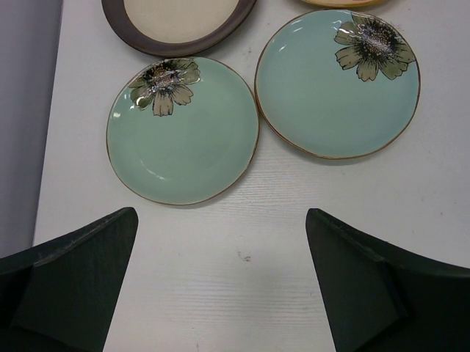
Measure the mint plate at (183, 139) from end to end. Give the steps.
Actual span ≈ 19.8 cm
Opposite edges: (106, 131), (258, 131)
Span in pixels = 258 − 106 = 152 px
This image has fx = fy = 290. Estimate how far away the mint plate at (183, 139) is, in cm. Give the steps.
Depth = focal length × actual span ÷ span in pixels = 290 × 19.8 ÷ 152 = 37.8 cm
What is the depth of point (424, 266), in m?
0.072
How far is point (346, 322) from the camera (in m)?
0.099
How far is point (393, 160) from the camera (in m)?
0.343
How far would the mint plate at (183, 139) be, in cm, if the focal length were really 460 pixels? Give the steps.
Depth = focal length × actual span ÷ span in pixels = 460 × 19.8 ÷ 152 = 59.9 cm
